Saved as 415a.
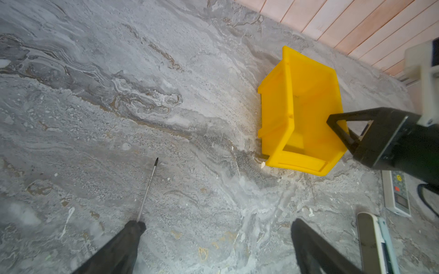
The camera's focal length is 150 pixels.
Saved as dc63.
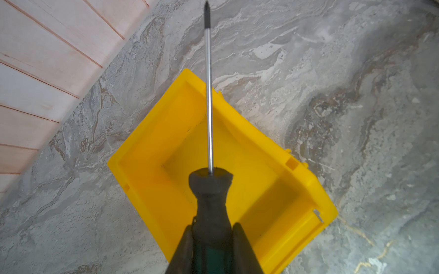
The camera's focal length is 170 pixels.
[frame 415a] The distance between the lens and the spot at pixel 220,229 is 22 centimeters.
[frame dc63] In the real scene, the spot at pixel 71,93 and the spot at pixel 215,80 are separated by 30 centimeters, point to point.
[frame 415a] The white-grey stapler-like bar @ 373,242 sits 27 centimeters from the camera.
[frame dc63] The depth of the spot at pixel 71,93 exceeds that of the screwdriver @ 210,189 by 24 centimeters.
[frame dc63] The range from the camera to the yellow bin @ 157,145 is 19 centimeters.
